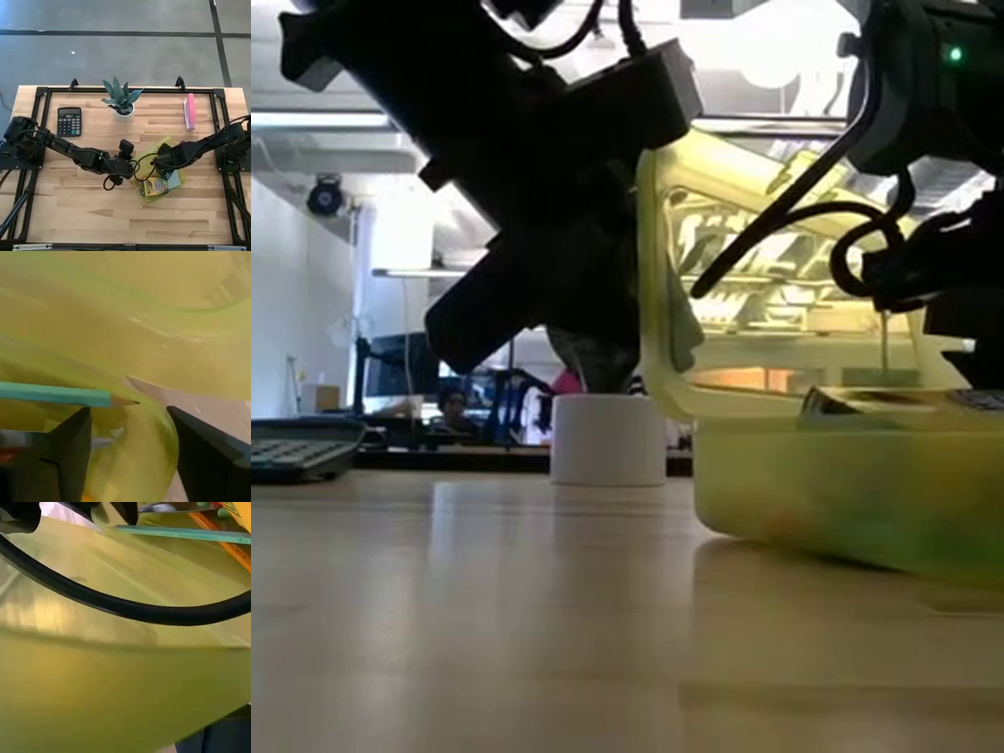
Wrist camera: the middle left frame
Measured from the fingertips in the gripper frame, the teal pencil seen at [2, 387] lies 58 millimeters left, 16 millimeters up and 4 millimeters back.
